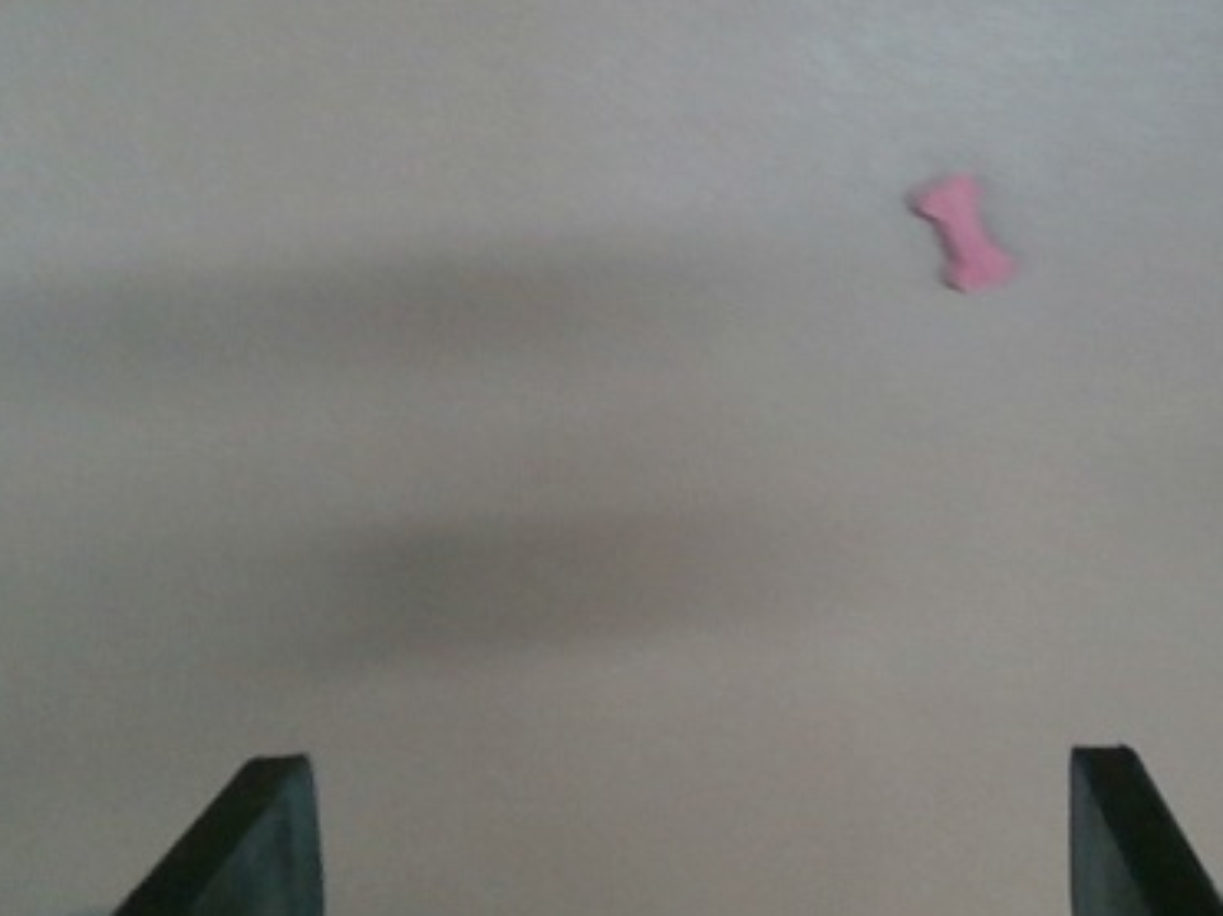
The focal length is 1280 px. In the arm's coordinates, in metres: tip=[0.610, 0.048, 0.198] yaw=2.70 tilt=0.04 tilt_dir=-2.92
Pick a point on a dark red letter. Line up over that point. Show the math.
Dark red letter: at (957, 232)
Where the gripper would land: (717, 449)
Gap right in the picture ~ 0.068 m
Gap up in the picture ~ 0.061 m
Picture right, in the arm's axes = (cos(yaw), sin(yaw)) = (cos(2.70), sin(2.70)) = (-0.904, 0.427)
Picture up, in the arm's axes = (-sin(yaw), cos(yaw)) = (-0.427, -0.904)
Move = gap right * picture right + gap up * picture up = 0.068 * (-0.904, 0.427) + 0.061 * (-0.427, -0.904) = (-0.088, -0.026) m
Target = tip + move = (0.610, 0.048) + (-0.088, -0.026) = (0.522, 0.022) m
Distance to move = sqrt((-0.088)**2 + (-0.026)**2) = 0.092 m
Already lined up (within 0.02 m)? 0.092 >= 0.02, so no
